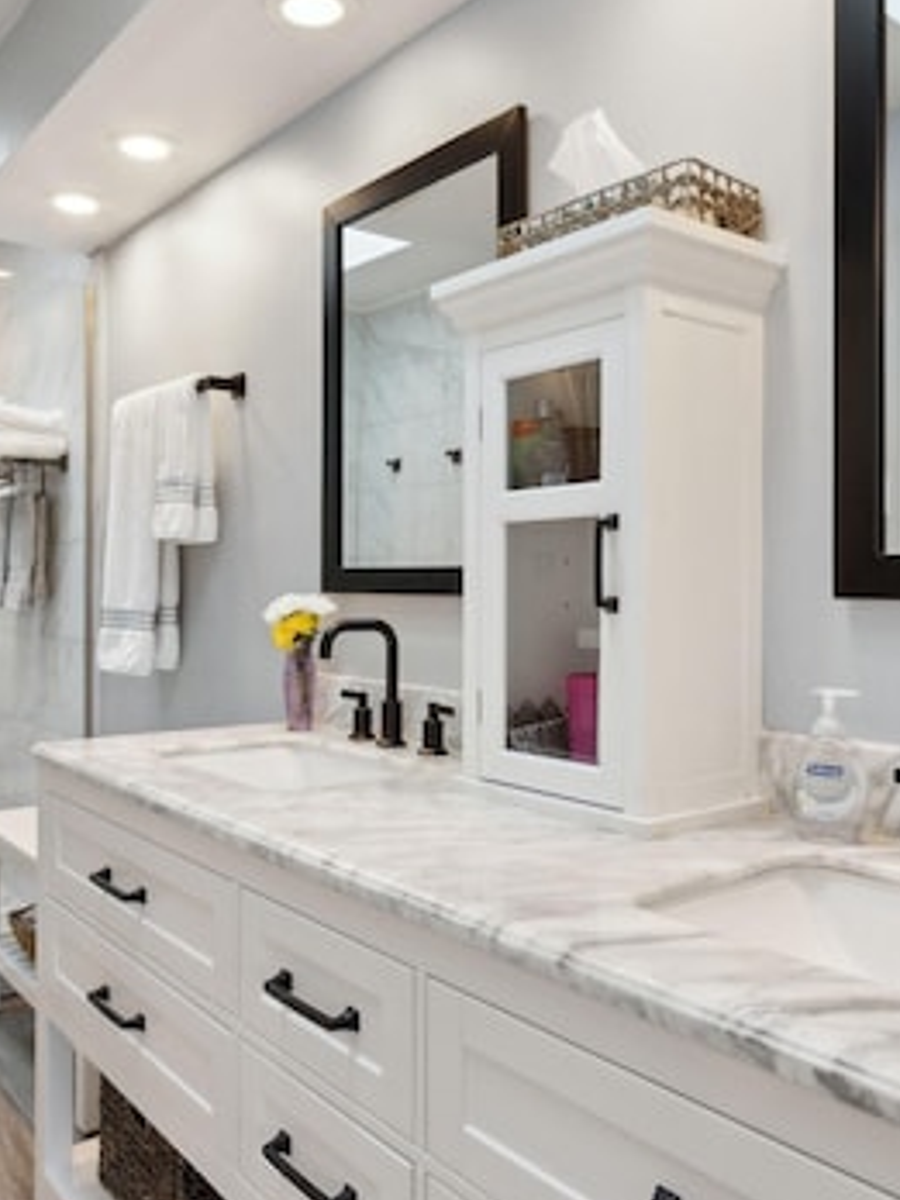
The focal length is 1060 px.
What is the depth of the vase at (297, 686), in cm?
206.1
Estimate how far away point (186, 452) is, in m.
2.447
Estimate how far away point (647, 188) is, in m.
1.288
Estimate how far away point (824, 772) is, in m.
1.159
